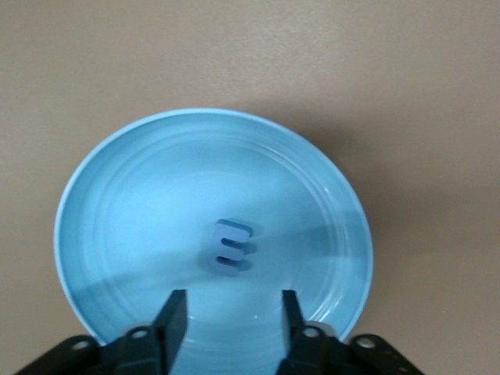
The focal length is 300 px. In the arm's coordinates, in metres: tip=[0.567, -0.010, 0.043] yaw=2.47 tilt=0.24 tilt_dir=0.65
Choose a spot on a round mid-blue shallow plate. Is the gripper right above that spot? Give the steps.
Round mid-blue shallow plate: pixel (118, 196)
Where the gripper would land: (240, 264)
Gap right in the image ≈ -0.078 m
Gap up in the image ≈ 0.048 m
Image right, in the arm's axes = (cos(yaw), sin(yaw)) = (cos(2.47), sin(2.47)) = (-0.783, 0.622)
Image up, in the arm's axes = (-sin(yaw), cos(yaw)) = (-0.622, -0.783)
Move = gap right × image right + gap up × image up = -0.078 × (-0.783, 0.622) + 0.048 × (-0.622, -0.783) = (0.031, -0.086) m
New position = tip + move = (0.567, -0.010) + (0.031, -0.086) = (0.598, -0.096) m
Distance to move = √(0.031² + (-0.086)²) = 0.091 m
Lined up (within 0.02 m)? 0.091 ≥ 0.02, so no
